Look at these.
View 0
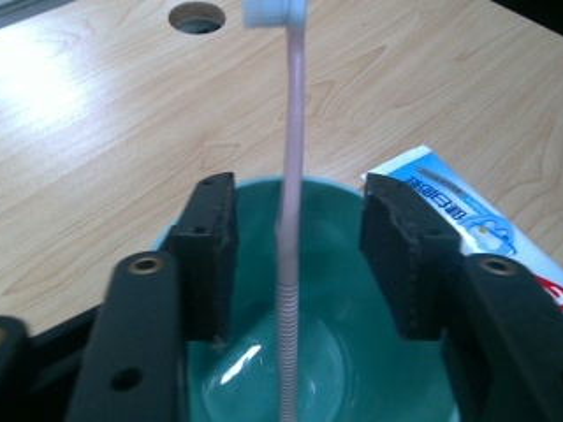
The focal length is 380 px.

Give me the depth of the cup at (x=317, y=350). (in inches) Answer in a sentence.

Seen from the camera, the cup at (x=317, y=350) lies at a depth of 7.1 inches.

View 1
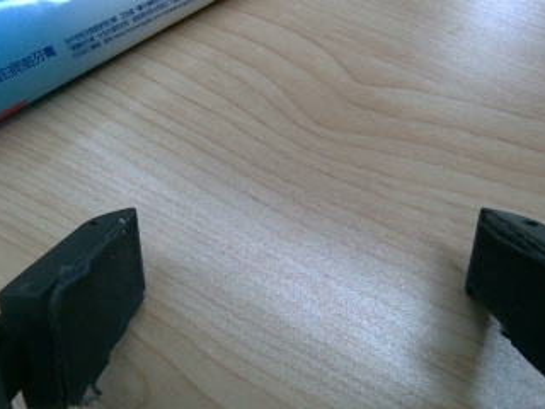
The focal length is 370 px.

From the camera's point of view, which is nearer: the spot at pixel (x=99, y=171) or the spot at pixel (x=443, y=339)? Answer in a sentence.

Of the two, the spot at pixel (x=99, y=171) and the spot at pixel (x=443, y=339), the one nearest the camera is the spot at pixel (x=443, y=339).

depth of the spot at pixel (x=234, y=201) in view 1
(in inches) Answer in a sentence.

The image puts the spot at pixel (x=234, y=201) in view 1 at a depth of 4.5 inches.

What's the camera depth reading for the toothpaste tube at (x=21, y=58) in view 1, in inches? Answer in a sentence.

The toothpaste tube at (x=21, y=58) in view 1 appears at a camera distance of 4.4 inches.

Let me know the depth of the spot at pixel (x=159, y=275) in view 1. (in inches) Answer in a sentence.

The depth of the spot at pixel (x=159, y=275) in view 1 is 4.1 inches.

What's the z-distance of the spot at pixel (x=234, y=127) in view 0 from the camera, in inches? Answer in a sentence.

The image puts the spot at pixel (x=234, y=127) in view 0 at a depth of 10.3 inches.

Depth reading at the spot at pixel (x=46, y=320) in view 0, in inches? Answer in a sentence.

The z-distance from the camera to the spot at pixel (x=46, y=320) in view 0 is 7.3 inches.

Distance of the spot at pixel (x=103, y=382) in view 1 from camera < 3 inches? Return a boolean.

false

